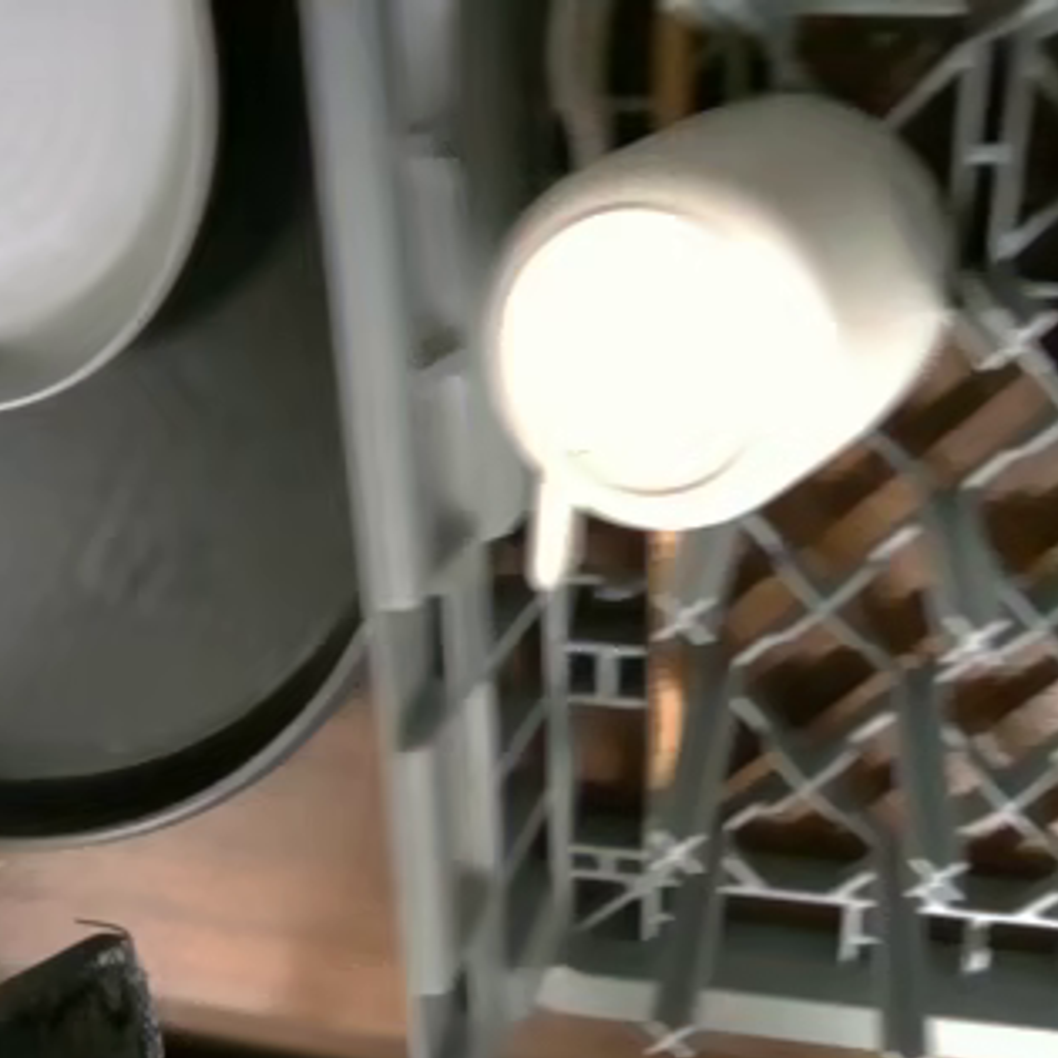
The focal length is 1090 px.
- Along the viewing direction, how far away is the cream-white cup at <717, 303> (mm)? Format: JSON
- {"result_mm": 162}
- From this photo, how wide is the cream-white cup at <717, 303> (mm)? Format: JSON
- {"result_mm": 58}
